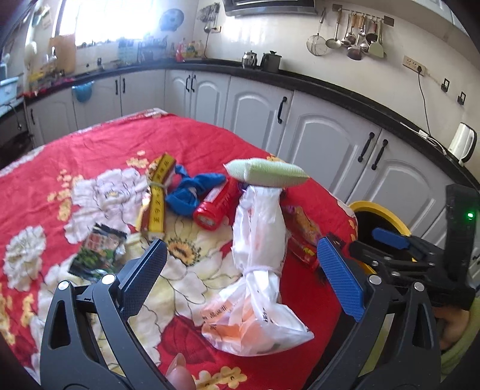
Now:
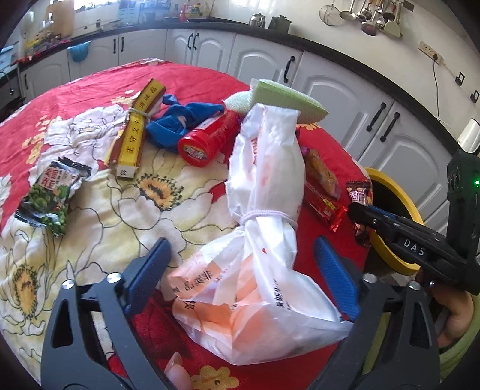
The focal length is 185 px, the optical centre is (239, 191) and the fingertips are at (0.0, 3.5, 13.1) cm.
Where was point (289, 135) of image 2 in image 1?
[272, 213]
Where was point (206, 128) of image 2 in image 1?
[213, 201]
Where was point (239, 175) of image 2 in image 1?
[240, 241]
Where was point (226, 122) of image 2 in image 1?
[228, 191]
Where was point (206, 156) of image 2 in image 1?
[215, 223]
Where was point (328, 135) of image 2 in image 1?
[316, 183]
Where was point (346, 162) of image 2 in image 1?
[331, 207]
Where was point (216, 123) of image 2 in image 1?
[220, 194]
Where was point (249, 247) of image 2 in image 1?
[248, 290]
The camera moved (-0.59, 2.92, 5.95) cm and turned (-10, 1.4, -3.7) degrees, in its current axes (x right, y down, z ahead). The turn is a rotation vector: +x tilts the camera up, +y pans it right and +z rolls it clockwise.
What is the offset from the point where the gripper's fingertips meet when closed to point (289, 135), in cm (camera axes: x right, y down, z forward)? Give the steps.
In image 1: (272, 213)
Lens distortion: small
Corrected for the turn = (272, 213) rotated by (10, -1.4, 3.7) degrees = (267, 183)
Shift in y = 183 − 135 = 48 px
Pixels from centre = 183 − 191 = -8 px
Depth = (focal length × move down − pixels from centre × move ahead) ÷ shift = (185 × 2.92 − (-8) × 5.95) ÷ 48 = (540.2 − (-47.6)) ÷ 48 = 587.8 ÷ 48 = 12.2 cm
Right of the camera ≈ 3.4 cm
Down from the camera ≈ -3.9 cm
Offset = (right, down, depth) − fingertips = (3.4, -3.9, 12.2) − (0.0, 3.5, 13.1) = (3.4, -7.4, -0.9) cm
Between the fingers? no
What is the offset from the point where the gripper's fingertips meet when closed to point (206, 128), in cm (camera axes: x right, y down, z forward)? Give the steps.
In image 1: (213, 201)
Lens distortion: small
Corrected for the turn = (213, 201) rotated by (10, -1.4, 3.7) degrees = (209, 167)
Shift in y = 167 − 128 = 39 px
Pixels from centre = 167 − 191 = -24 px
Depth = (focal length × move down − pixels from centre × move ahead) ÷ shift = (185 × 2.92 − (-24) × 5.95) ÷ 39 = (540.2 − (-142.8)) ÷ 39 = 683 ÷ 39 = 17.5 cm
Right of the camera ≈ -3.3 cm
Down from the camera ≈ -6.2 cm
Offset = (right, down, depth) − fingertips = (-3.3, -6.2, 17.5) − (0.0, 3.5, 13.1) = (-3.3, -9.7, 4.4) cm
Between the fingers? no
